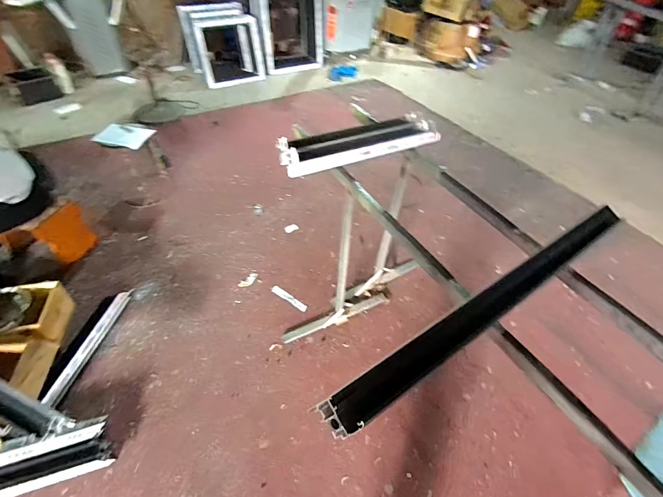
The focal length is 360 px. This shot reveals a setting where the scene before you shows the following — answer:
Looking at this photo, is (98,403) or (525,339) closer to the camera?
(98,403)

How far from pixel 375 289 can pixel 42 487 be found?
1689 mm

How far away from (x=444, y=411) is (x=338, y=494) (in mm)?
599

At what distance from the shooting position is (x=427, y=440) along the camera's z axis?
1544 mm

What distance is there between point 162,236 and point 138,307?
749 mm

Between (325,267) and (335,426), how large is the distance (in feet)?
4.98

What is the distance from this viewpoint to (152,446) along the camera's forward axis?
57.81 inches

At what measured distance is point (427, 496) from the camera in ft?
4.60

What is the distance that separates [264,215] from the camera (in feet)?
8.76

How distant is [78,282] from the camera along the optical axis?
2.12 meters

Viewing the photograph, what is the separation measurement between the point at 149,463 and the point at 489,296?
1451 millimetres

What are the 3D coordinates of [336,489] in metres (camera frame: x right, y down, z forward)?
(0.021, 0.936, 1.384)

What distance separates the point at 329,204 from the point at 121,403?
1.71 meters

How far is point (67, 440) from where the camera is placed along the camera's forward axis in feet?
4.56

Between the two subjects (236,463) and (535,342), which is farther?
(535,342)

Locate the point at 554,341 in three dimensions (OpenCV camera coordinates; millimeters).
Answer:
(1226, 512, 1958)

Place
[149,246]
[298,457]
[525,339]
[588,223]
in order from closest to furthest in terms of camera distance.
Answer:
1. [588,223]
2. [298,457]
3. [525,339]
4. [149,246]

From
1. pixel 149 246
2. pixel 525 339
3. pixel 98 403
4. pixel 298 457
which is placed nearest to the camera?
pixel 298 457

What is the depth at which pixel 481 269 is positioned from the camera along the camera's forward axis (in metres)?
2.55

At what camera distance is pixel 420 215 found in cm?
271.9

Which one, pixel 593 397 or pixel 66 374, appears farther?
pixel 593 397

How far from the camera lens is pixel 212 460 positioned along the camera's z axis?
146.5 cm

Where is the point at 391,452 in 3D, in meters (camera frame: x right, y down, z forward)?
(0.248, 0.851, 1.484)
